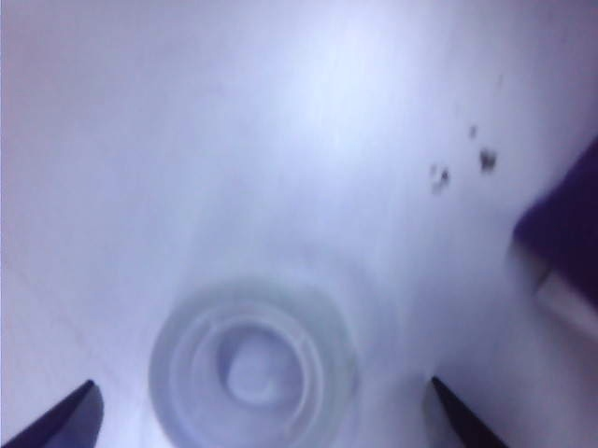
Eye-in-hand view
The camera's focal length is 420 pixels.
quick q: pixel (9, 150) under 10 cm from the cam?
no
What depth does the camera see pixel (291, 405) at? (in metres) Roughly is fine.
0.11 m
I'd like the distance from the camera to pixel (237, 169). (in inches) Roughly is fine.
5 in
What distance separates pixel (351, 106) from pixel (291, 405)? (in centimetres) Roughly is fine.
8 cm
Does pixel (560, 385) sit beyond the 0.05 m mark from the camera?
yes
